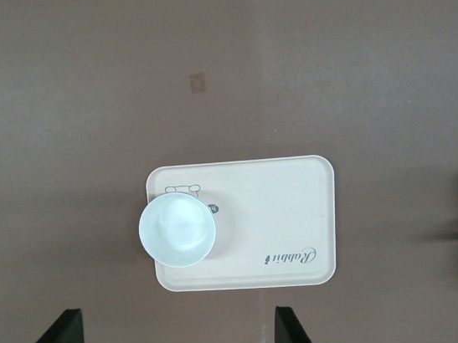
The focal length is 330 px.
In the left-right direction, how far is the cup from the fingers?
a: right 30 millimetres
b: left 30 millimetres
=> b
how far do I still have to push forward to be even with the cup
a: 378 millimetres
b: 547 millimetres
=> a
